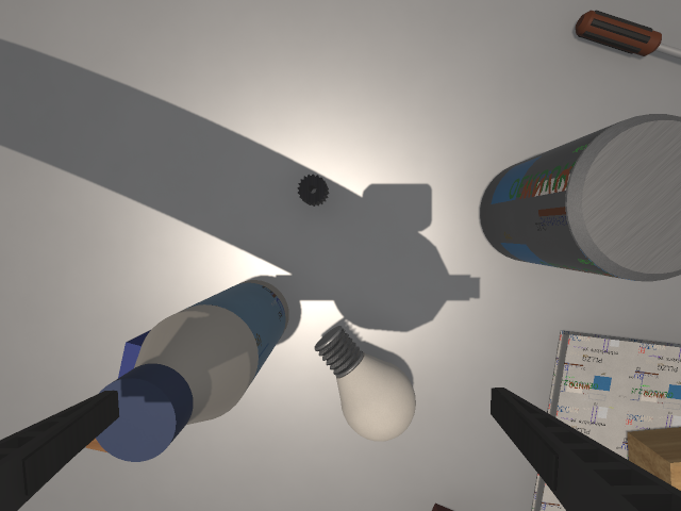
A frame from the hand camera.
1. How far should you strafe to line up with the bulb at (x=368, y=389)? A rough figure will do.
Should be 0.03 m right.
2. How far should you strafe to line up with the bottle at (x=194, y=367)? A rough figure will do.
Should be 0.05 m left.
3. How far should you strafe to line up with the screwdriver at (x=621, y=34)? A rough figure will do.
Should be 0.20 m right.
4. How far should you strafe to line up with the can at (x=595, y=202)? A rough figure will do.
Should be 0.12 m right.
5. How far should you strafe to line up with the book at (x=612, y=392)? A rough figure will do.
Should be 0.21 m right.
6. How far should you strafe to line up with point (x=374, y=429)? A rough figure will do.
Should be 0.03 m right.
